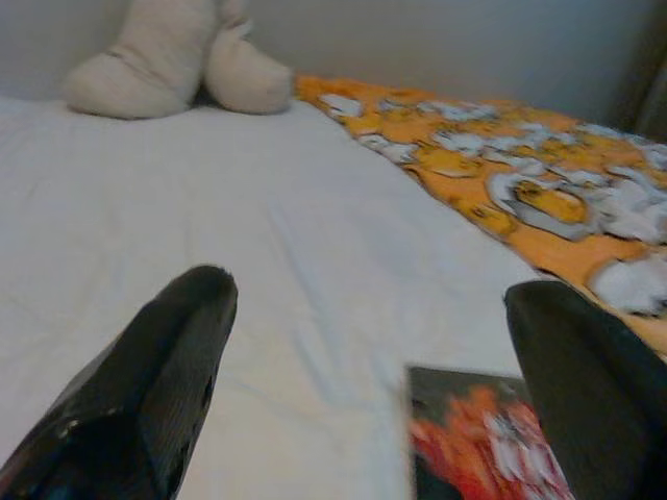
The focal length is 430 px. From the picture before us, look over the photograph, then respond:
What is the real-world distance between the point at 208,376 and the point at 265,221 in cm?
44.1

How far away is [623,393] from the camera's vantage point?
0.063 meters

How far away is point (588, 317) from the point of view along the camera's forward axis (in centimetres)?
7.7

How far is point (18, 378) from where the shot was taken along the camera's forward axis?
0.941ft

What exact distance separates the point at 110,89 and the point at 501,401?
852 mm

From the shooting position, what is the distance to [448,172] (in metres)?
0.712

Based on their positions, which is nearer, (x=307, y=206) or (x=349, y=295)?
(x=349, y=295)

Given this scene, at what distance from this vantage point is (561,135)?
1001mm

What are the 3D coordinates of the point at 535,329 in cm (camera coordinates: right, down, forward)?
(4.2, 1.7, 9.0)

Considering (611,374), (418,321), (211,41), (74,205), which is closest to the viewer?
(611,374)

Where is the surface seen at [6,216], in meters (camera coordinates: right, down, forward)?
(-0.368, -0.039, 0.469)

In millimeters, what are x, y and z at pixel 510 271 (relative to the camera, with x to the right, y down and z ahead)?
(195, 23, 480)

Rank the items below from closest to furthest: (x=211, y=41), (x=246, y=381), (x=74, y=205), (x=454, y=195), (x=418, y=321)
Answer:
(x=246, y=381) < (x=418, y=321) < (x=74, y=205) < (x=454, y=195) < (x=211, y=41)

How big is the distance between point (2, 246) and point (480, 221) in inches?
21.44

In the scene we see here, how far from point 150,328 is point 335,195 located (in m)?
0.544

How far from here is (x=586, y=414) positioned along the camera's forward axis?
72 millimetres

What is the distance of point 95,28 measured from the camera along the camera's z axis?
90.8 centimetres

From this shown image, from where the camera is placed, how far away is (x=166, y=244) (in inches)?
17.89

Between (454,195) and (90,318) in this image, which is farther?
(454,195)

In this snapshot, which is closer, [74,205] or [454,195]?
[74,205]

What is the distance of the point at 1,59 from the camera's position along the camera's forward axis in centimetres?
87.8

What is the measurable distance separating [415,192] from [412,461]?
44.8 centimetres

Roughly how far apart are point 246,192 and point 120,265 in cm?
21.3
